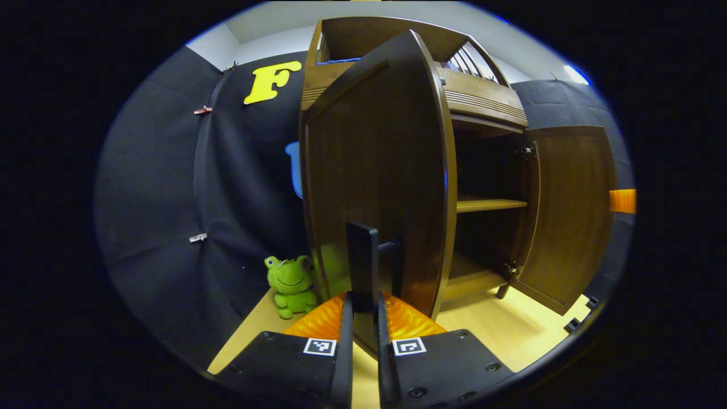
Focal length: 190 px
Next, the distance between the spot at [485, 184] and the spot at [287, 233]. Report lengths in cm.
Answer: 86.1 centimeters
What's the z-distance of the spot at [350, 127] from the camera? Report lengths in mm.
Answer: 185 millimeters
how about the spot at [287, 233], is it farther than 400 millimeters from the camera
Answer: yes
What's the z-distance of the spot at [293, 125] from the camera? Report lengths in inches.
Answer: 27.3 inches
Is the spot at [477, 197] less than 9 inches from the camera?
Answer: no
